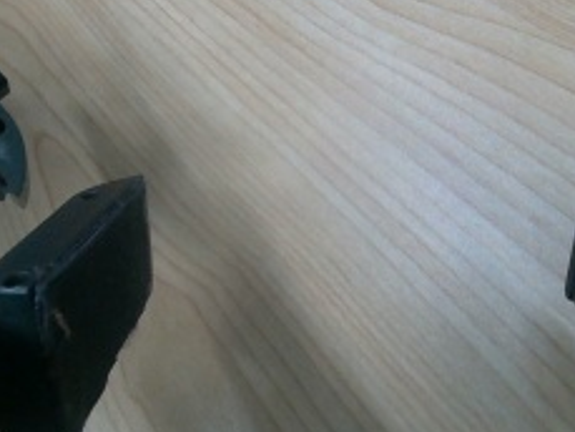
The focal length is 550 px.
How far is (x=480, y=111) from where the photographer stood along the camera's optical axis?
14.0 centimetres

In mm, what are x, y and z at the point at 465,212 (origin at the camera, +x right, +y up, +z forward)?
(42, 1, 128)

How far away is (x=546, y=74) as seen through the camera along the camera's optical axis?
14.2 centimetres

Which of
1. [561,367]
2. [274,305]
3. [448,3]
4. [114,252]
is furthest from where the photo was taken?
[448,3]

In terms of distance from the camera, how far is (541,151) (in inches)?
5.15

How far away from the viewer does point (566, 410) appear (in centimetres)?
10.3

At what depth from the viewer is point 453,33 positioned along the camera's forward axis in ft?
0.512

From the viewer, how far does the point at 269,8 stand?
179 millimetres

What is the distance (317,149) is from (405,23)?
5.2 centimetres

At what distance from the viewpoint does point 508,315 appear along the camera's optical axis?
0.114 meters

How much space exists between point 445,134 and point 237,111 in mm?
60

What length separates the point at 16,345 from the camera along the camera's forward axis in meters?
0.063

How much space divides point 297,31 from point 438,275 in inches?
3.63

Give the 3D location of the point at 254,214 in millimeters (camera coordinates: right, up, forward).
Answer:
(-8, 0, 141)

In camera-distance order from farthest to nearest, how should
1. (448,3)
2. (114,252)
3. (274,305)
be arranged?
(448,3)
(274,305)
(114,252)

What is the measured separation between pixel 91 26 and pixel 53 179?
2.62 inches

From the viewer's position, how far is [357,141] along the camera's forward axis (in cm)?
14.5

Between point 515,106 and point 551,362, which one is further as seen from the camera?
point 515,106

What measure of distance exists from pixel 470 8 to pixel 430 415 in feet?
0.383

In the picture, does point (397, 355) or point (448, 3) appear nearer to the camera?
point (397, 355)

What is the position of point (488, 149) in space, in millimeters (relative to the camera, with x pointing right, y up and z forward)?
(50, 17, 134)

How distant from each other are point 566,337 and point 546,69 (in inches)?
2.89
